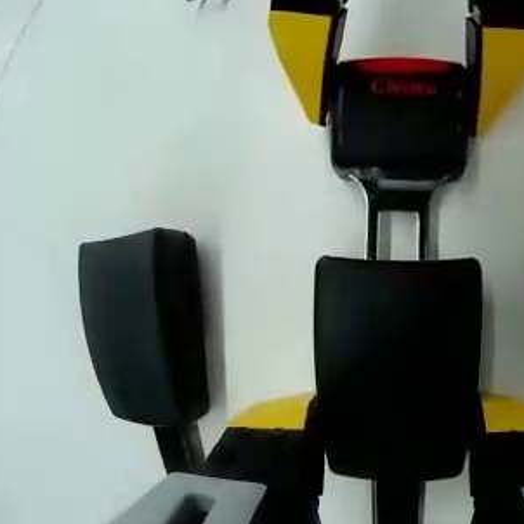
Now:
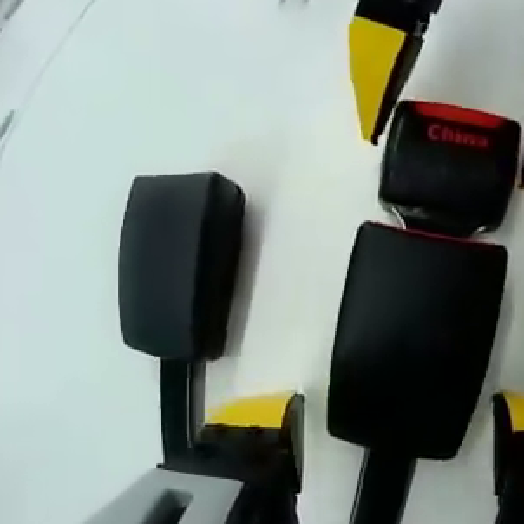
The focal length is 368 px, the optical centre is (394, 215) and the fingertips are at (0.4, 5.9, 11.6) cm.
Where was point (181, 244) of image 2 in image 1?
[139, 312]
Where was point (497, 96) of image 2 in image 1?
[435, 49]
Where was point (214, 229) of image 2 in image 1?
[168, 288]
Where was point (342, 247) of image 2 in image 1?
[305, 268]
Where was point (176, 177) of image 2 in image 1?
[119, 240]
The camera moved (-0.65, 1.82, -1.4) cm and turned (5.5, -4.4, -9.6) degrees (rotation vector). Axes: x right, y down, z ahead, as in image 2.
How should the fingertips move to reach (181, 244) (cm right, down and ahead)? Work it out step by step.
In image 1: (139, 312)
Lens distortion: too large to triangulate
Estimated depth ~ 12.0 cm
Right of the camera ~ -7.9 cm
Down from the camera ~ 1.1 cm
Offset = (right, down, depth) - fingertips = (-7.9, 1.1, 12.0) - (0.4, 5.9, 11.6) = (-8.3, -4.8, 0.4) cm
Between the fingers? no
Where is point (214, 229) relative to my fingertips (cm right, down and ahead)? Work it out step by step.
In image 1: (168, 288)
Lens distortion: noticeable, but triangulation still works here
Without the rotation = (168, 288) rotated by (-5.5, 4.4, 9.6) degrees = (190, 285)
Disparity in y = 285 - 229 = 56 px
Pixels from centre = 285 - 215 = 70 px
Depth = (focal length * move down - pixels from centre * move ahead) / disparity = (368 * 1.82 - 70 * (-1.4)) / 56 = (669.76 - (-98)) / 56 = 767.76 / 56 = 13.7 cm
Right of the camera ~ -7.3 cm
Down from the camera ~ 0.6 cm
Offset = (right, down, depth) - fingertips = (-7.3, 0.6, 13.7) - (0.4, 5.9, 11.6) = (-7.7, -5.3, 2.1) cm
Between the fingers? no
